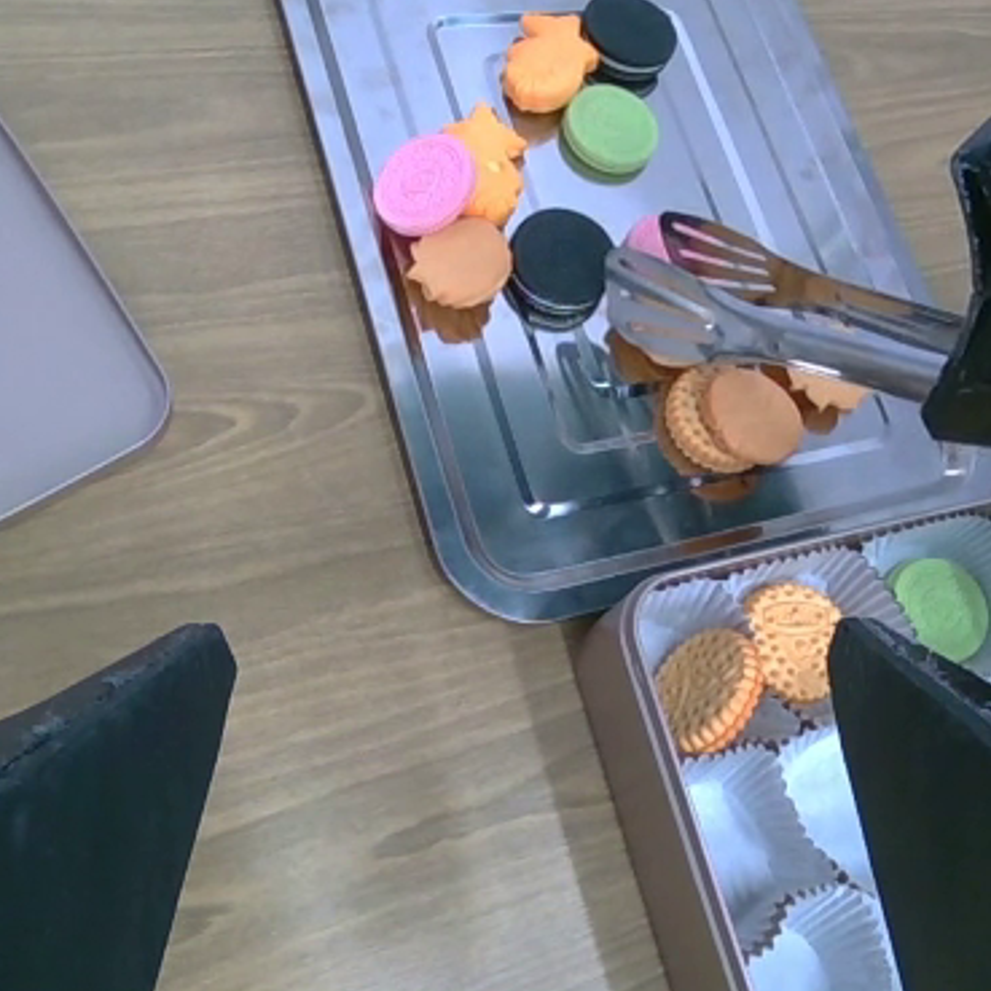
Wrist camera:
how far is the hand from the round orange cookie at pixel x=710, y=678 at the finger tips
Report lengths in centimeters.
Roughly 23.1 centimeters
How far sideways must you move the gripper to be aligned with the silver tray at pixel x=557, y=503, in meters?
Right: 0.010 meters
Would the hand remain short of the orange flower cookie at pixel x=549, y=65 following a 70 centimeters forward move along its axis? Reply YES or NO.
NO
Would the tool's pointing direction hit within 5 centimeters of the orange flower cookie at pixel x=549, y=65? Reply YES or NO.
NO
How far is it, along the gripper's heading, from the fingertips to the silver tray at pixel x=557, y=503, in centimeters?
Roughly 18.9 centimeters
